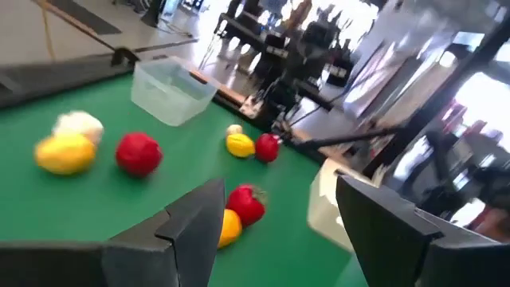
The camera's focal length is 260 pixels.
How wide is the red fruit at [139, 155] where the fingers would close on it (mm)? 63 mm.
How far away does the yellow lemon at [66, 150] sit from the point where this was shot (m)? 0.332 m.
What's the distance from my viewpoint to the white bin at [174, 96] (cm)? 52.4 cm.
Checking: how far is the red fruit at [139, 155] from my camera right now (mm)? 377 mm.
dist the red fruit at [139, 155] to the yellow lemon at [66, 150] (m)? 0.087 m.
